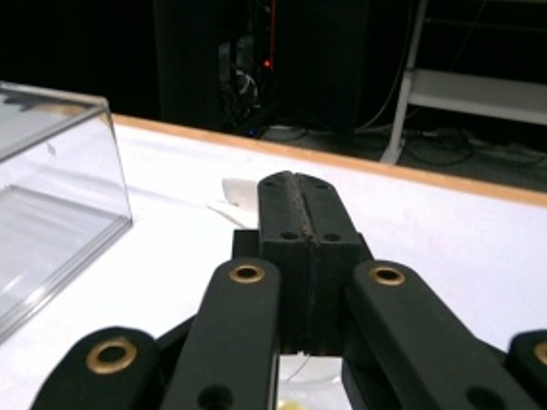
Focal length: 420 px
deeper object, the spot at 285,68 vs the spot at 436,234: The spot at 285,68
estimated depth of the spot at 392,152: 176 centimeters
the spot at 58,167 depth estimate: 27 centimeters
